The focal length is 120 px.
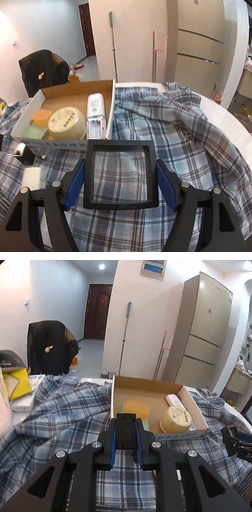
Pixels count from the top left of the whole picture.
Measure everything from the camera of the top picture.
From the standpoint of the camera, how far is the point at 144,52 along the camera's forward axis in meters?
1.295

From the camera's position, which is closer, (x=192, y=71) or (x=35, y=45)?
(x=192, y=71)

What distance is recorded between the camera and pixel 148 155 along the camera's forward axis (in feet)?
0.366

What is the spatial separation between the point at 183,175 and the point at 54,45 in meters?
3.076

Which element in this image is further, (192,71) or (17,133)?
(192,71)

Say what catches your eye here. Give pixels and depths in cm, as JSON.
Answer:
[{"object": "round cream jar", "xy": [67, 123], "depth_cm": 18.5}, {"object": "white remote", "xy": [96, 116], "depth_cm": 23.9}, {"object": "orange block", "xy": [41, 116], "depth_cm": 23.0}]

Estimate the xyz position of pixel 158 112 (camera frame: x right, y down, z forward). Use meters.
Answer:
(0.069, -0.029, 0.240)

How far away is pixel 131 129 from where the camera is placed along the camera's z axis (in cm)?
22.1

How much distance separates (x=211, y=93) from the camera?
1108mm

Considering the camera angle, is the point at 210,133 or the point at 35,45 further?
the point at 35,45

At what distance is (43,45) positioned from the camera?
153.7cm

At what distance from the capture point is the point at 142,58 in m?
1.357

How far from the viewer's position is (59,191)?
0.061 m

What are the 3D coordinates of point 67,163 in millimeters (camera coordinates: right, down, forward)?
(-104, 65, 186)

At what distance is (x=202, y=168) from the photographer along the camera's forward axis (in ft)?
0.545

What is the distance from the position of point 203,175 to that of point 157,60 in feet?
5.056

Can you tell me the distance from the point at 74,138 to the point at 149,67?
154.4 centimetres

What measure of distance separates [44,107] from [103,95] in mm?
183
